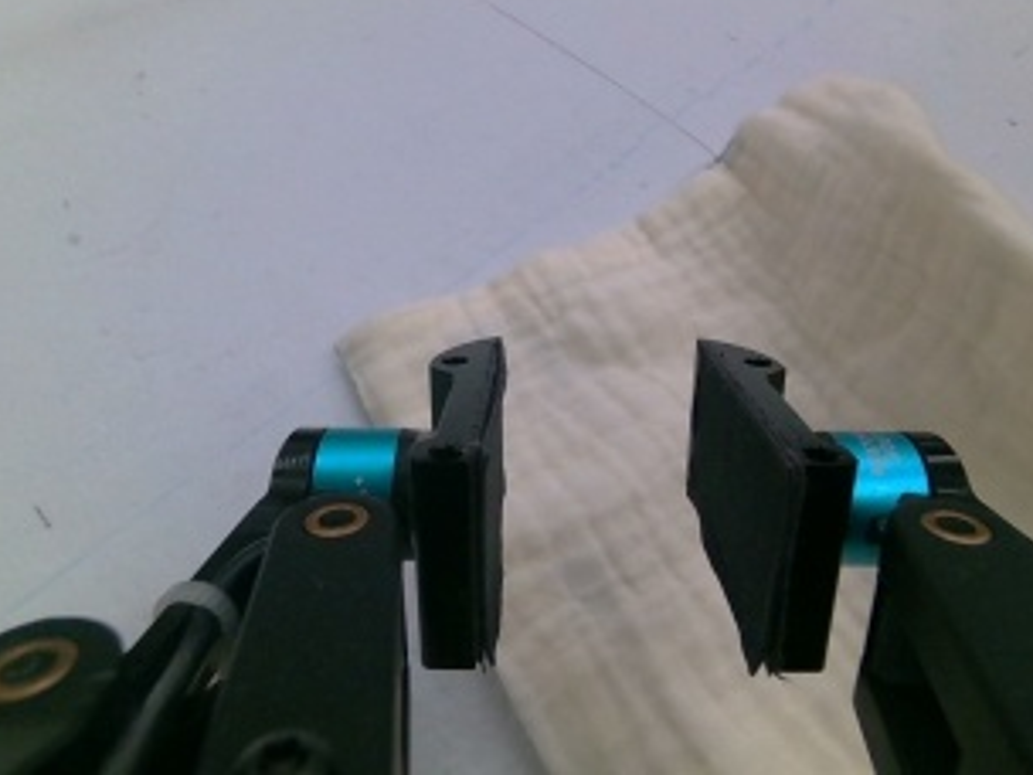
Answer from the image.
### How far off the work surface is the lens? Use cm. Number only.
14.2

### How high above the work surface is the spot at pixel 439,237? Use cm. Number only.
0.0

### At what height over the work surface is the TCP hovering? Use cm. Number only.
4.5

